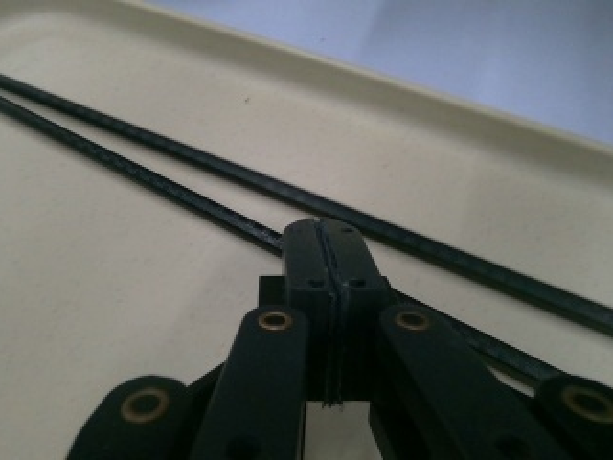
Operator: What distance separates the chopsticks at column 154, row 175 from the camera?
[A] 6.9 inches
[B] 9.8 inches
[C] 4.8 inches
Robot: C
Operator: How far does point column 110, row 75 lie from the point of view of this shot?
[A] 5.4 inches
[B] 2.9 inches
Robot: A
Operator: distance camera point column 499, row 221
[A] 8.0 inches
[B] 4.8 inches
Robot: B
